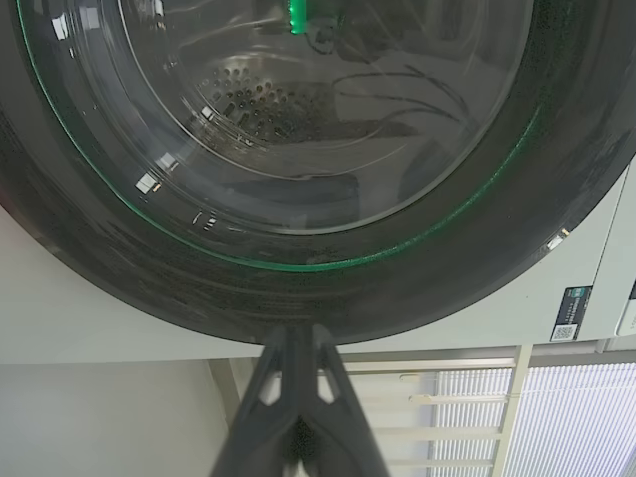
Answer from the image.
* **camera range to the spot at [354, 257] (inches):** 17.2
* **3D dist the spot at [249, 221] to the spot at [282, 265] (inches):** 1.9
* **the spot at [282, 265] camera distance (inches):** 17.1
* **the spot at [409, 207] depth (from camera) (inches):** 16.6
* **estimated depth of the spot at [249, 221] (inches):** 17.2
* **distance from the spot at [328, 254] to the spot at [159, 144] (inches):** 6.8
